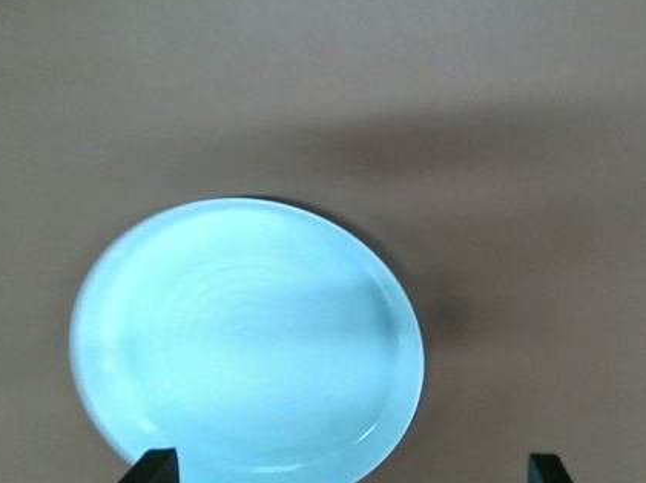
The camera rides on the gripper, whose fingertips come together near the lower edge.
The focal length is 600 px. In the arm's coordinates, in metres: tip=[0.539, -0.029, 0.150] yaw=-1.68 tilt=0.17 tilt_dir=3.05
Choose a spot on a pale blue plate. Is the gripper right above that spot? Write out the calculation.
Pale blue plate: at (246, 338)
Going straight down, the gripper lands at: (373, 278)
Offset right in the picture ≈ -0.072 m
Offset up in the picture ≈ -0.035 m
Picture right, in the arm's axes = (cos(yaw), sin(yaw)) = (cos(-1.68), sin(-1.68)) = (-0.109, -0.994)
Picture up, in the arm's axes = (-sin(yaw), cos(yaw)) = (0.994, -0.109)
Move = offset right · picture right + offset up · picture up = -0.072 · (-0.109, -0.994) + (-0.035) · (0.994, -0.109) = (-0.027, 0.075) m
Target = tip + move = (0.539, -0.029) + (-0.027, 0.075) = (0.512, 0.046) m
Distance to move = √((-0.027)² + 0.075²) = 0.080 m
Lined up (within 0.02 m)? 0.080 ≥ 0.02, so no
